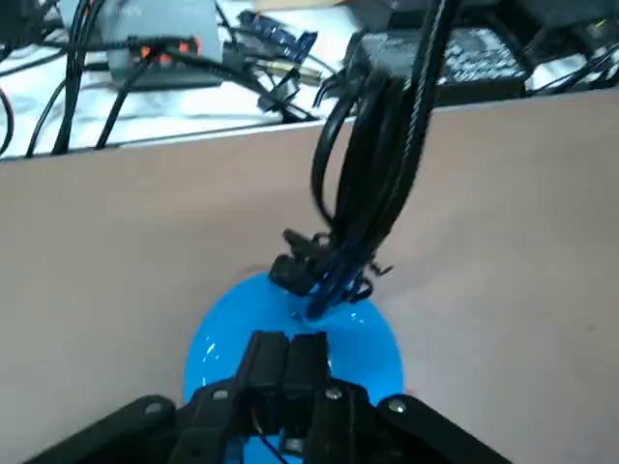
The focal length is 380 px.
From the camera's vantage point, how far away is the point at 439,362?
26.4 cm

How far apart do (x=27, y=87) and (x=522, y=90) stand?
19.04 inches

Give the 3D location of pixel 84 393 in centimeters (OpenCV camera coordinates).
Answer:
(-13.3, 9.2, 21.6)

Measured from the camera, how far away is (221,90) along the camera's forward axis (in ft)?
1.14

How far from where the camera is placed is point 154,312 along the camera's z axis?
0.797 ft

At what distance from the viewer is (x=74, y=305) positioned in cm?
23.6

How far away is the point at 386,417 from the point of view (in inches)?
3.68

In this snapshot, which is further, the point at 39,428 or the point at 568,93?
the point at 568,93

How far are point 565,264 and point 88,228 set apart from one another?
0.38m

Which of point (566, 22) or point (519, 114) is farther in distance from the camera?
point (566, 22)

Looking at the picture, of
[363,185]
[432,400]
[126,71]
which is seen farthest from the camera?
[126,71]

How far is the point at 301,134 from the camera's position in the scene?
0.33 m

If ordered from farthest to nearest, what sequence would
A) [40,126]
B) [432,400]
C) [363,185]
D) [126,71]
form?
[126,71] → [40,126] → [432,400] → [363,185]

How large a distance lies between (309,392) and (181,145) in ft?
0.82

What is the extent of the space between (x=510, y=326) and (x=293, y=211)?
7.50 inches

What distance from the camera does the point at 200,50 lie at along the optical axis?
316mm

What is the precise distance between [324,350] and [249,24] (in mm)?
367

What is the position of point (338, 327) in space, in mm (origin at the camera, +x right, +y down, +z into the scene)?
(18, 61, 250)

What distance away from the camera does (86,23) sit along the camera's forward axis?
26.8 centimetres

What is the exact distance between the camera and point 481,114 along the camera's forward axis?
1.278ft

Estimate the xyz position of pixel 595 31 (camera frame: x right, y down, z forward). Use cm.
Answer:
(35.3, -25.6, 46.5)

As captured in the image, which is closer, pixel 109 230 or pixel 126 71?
pixel 109 230

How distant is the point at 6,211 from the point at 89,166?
6.0cm
